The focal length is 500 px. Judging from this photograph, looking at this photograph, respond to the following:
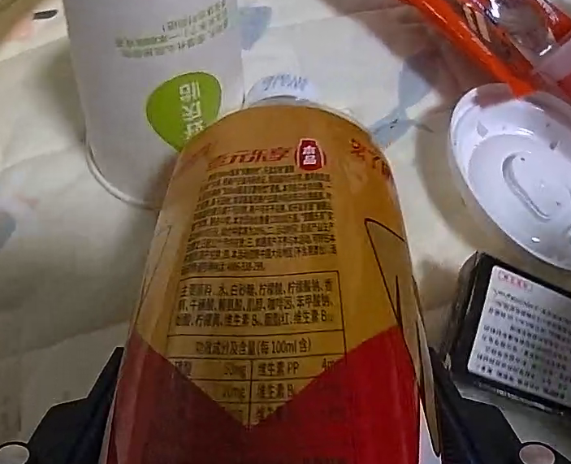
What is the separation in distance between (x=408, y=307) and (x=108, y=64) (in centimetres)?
10.1

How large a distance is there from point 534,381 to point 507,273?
36 mm

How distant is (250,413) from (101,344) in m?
0.10

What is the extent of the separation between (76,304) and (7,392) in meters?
0.04

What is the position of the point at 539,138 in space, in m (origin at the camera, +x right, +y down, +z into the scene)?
(0.122, -0.044, 0.215)

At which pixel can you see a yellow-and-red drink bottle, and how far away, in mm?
(272, 314), 84 mm

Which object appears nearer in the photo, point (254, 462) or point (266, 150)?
point (254, 462)

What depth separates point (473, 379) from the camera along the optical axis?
136mm

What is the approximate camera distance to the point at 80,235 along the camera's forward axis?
169 mm

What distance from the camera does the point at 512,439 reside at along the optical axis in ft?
0.26

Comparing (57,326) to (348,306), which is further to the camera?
(57,326)

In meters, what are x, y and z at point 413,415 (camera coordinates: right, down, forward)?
(0.022, 0.031, 0.079)

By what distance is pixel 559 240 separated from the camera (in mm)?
184

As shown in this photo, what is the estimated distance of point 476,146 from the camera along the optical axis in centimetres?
20.6

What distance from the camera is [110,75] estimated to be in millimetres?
132

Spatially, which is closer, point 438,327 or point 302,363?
point 302,363

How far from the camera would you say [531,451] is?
7.4 cm

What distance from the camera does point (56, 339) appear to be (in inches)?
5.90
